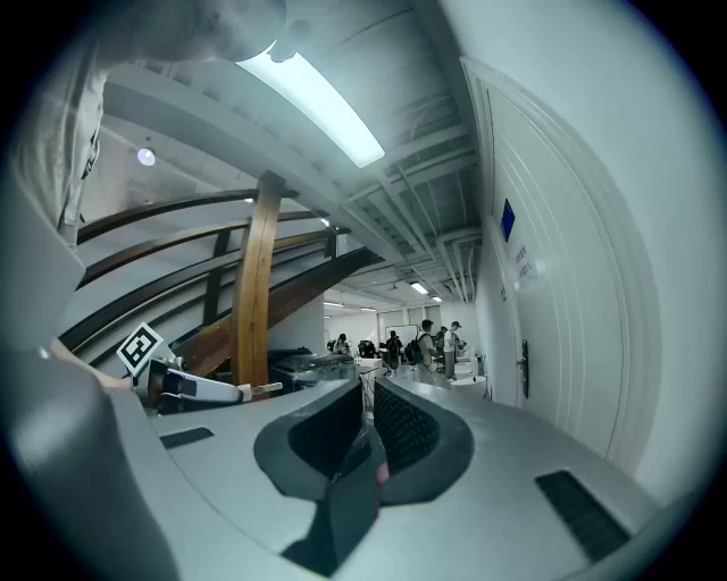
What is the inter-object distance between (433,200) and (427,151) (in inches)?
19.32

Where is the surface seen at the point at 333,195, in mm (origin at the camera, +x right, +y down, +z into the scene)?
(-288, -847, 1351)

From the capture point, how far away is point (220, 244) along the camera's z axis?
172.1cm

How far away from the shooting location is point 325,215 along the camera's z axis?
4.892ft

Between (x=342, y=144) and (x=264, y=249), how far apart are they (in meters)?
0.73

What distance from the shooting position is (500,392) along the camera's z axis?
1.57 m

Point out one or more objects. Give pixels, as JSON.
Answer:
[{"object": "key", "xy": [267, 388]}]

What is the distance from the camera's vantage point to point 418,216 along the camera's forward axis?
190.7cm

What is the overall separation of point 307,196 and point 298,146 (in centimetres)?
39.7

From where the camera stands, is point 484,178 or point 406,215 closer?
point 484,178

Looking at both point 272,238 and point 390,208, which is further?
point 390,208

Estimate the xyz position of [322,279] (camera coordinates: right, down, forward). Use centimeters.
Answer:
(-37.4, -11.6, 140.3)

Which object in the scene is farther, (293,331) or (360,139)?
(293,331)

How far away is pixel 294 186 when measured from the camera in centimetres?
112.2

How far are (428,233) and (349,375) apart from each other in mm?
2052

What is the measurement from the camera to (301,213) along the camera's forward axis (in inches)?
48.10

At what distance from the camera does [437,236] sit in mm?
1780

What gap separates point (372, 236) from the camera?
6.330 feet
